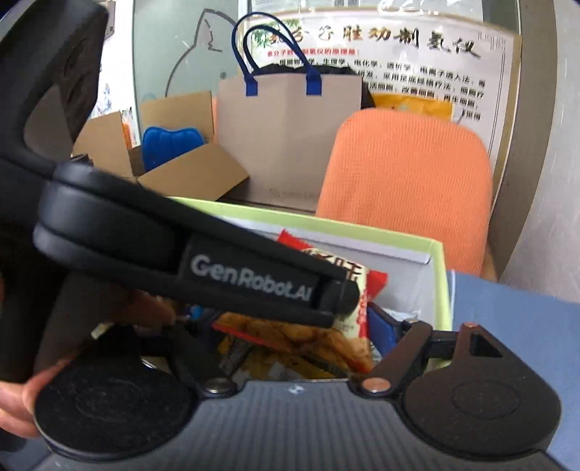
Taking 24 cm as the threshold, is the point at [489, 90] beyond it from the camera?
Yes
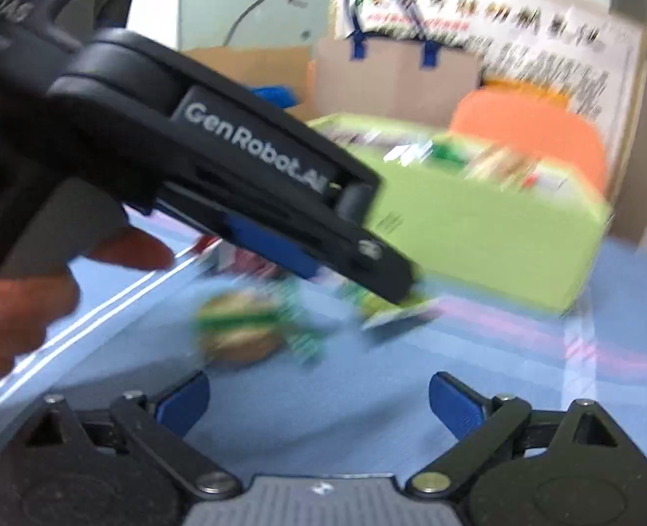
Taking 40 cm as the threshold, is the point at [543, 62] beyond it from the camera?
Yes
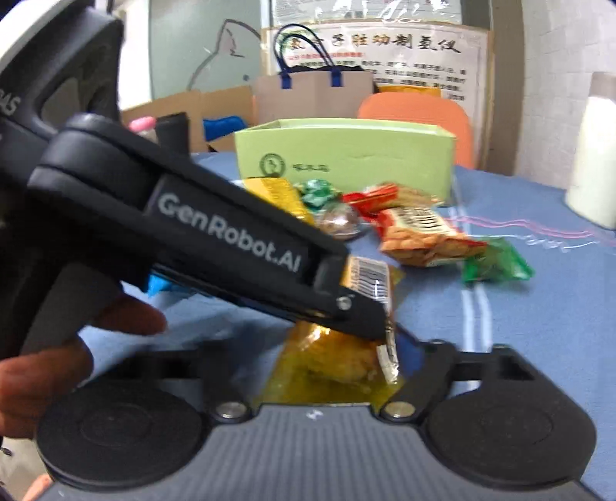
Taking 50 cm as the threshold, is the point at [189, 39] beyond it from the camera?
Yes
